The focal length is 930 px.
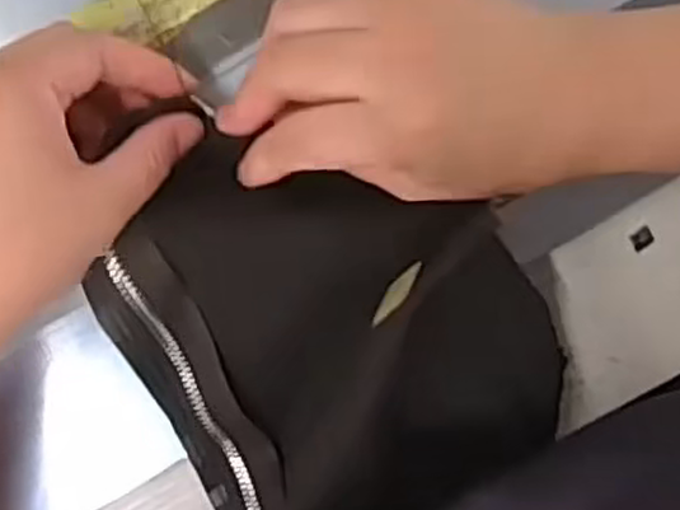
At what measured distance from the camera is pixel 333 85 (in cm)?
29.1

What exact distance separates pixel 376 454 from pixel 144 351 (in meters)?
0.091

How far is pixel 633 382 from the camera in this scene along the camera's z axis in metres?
0.371

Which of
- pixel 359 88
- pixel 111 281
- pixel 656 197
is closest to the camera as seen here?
pixel 359 88

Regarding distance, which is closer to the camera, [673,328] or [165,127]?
[165,127]

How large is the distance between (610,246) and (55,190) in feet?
0.688

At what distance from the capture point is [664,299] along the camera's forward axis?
0.370 meters

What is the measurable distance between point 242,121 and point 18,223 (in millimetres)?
86

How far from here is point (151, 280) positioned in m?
0.323

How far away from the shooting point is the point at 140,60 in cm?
32.3

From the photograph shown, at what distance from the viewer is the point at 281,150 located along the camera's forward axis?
303 mm

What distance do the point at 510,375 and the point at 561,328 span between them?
0.149ft

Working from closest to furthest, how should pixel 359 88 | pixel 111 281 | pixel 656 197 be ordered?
pixel 359 88
pixel 111 281
pixel 656 197

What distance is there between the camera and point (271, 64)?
29.8 cm

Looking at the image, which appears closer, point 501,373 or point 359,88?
point 359,88

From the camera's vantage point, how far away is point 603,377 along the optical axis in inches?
14.62

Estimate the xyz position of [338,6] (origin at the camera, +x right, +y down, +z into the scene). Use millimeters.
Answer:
(-1, -77, 297)

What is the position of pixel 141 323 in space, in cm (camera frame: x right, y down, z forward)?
(-7.0, 2.4, 32.7)

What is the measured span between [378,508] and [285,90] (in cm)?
14.8

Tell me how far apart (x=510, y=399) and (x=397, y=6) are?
5.62 inches

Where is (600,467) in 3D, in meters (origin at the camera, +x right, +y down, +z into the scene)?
(0.083, 0.067, 0.298)

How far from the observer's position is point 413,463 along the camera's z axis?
33.2cm

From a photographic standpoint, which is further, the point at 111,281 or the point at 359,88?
the point at 111,281
